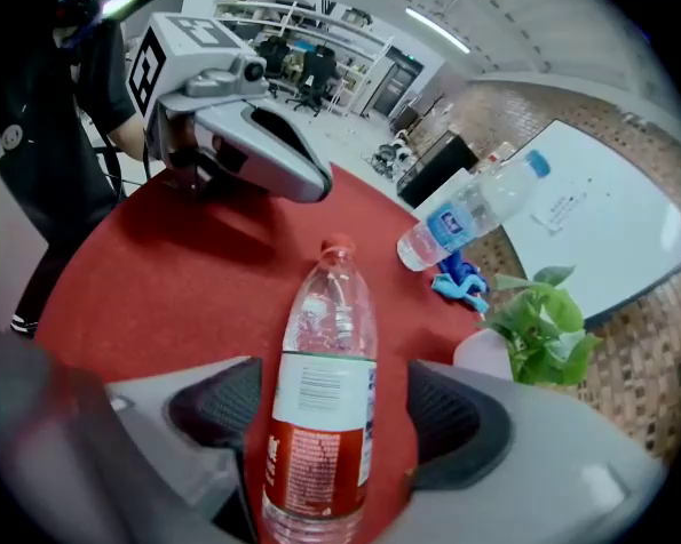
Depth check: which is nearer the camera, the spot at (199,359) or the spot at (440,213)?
The spot at (199,359)
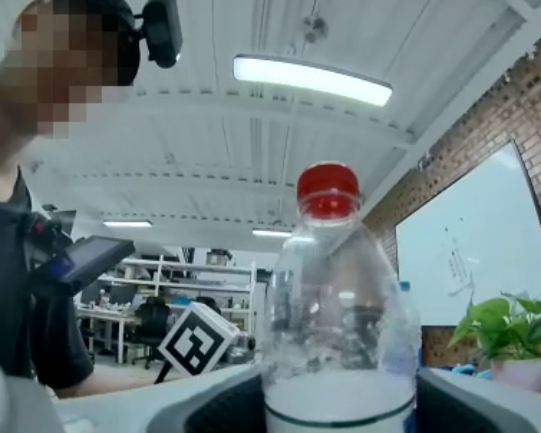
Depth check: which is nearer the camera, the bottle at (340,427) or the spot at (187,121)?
The bottle at (340,427)
